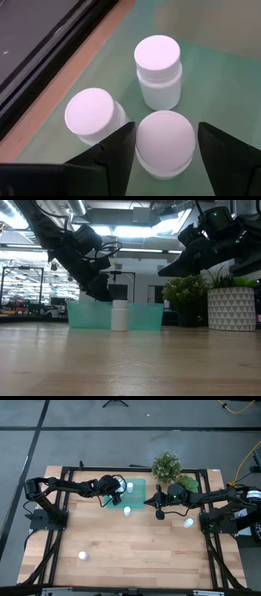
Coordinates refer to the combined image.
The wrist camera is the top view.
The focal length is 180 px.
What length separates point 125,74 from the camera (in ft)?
0.725

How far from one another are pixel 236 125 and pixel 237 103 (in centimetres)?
2.4

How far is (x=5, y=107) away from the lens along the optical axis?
21.2 cm

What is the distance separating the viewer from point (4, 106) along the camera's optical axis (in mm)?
215

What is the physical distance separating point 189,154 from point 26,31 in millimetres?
2009

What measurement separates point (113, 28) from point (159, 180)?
0.707 ft

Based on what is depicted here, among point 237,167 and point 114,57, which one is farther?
point 114,57

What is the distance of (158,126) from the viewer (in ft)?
0.362

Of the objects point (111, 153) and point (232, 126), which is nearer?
point (111, 153)

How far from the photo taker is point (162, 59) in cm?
13.5

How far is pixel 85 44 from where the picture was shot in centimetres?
26.1

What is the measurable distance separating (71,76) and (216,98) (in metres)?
0.181

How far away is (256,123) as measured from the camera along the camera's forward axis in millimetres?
161

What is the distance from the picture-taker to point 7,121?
214mm

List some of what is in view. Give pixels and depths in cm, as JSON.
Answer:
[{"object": "basket", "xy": [252, 93], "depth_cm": 17.6}, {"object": "bottle", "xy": [164, 143], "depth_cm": 10.5}]

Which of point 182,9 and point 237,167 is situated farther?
point 182,9

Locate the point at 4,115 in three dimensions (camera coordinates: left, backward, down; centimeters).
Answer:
(14.2, -21.0, 2.0)

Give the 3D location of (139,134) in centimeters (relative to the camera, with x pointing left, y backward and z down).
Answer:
(-0.6, -10.9, 2.3)
